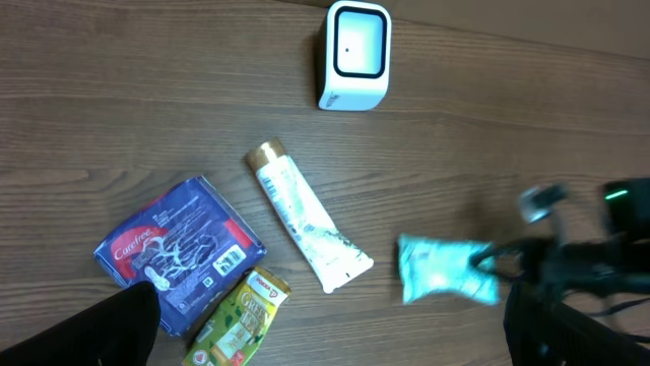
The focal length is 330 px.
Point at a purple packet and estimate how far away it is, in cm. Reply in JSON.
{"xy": [186, 245], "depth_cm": 34.8}
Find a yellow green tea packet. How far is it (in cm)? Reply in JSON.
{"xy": [236, 328], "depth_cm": 36.5}
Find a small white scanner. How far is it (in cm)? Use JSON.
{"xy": [352, 47], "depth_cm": 42.1}
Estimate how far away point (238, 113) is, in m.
0.443
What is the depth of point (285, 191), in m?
0.404
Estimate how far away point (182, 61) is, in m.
0.432
